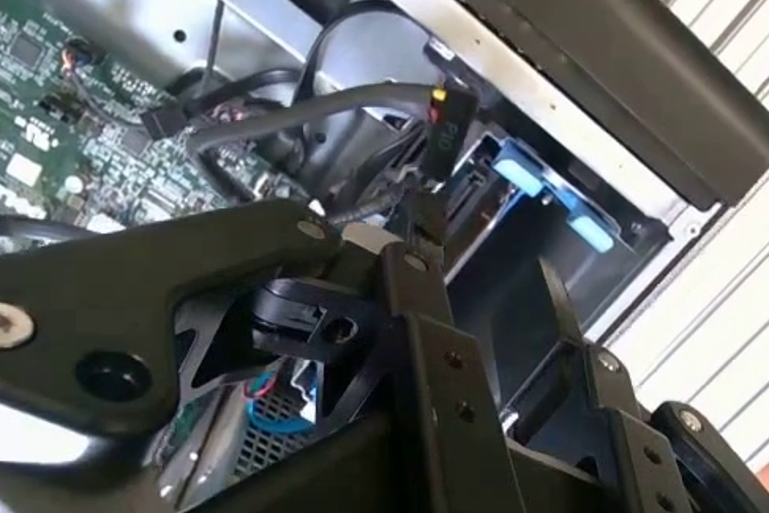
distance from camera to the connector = 15 centimetres
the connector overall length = 2 centimetres
